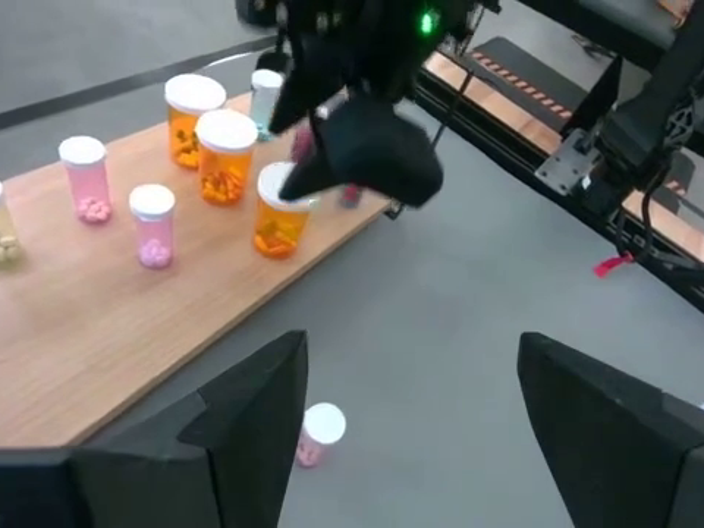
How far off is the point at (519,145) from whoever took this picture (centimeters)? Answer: 65.3 centimetres
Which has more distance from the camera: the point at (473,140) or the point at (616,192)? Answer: the point at (473,140)
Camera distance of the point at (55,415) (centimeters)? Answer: 27.1 centimetres
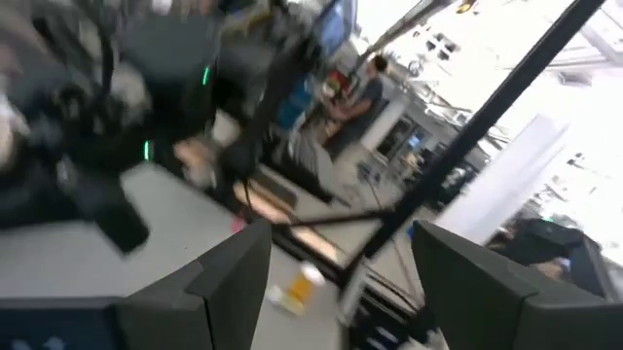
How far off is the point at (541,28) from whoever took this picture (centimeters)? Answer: 331.1 centimetres
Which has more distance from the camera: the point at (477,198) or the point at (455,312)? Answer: the point at (477,198)
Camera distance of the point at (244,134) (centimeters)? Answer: 65.2 centimetres
